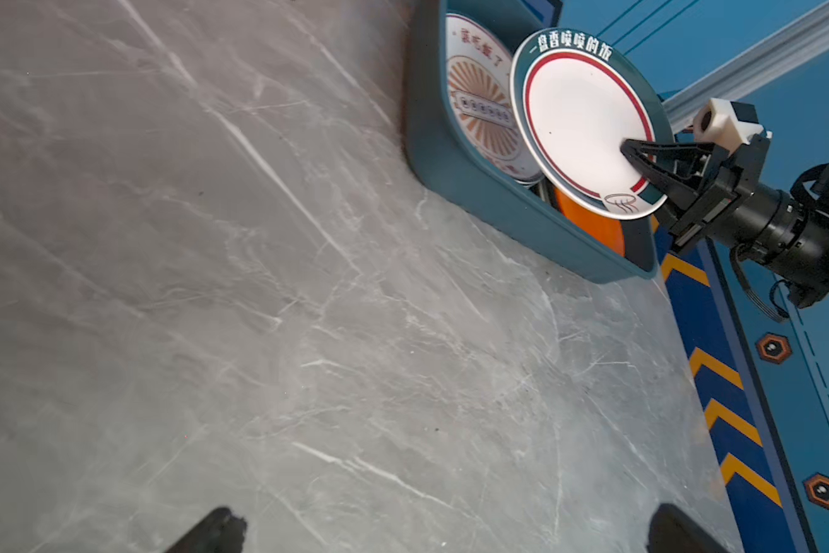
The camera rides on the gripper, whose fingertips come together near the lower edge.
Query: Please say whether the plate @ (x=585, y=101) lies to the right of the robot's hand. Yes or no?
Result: Yes
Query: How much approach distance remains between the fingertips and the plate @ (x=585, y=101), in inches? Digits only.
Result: 15
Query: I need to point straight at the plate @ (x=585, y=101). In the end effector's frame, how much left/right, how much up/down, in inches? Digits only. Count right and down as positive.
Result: (6, -2)
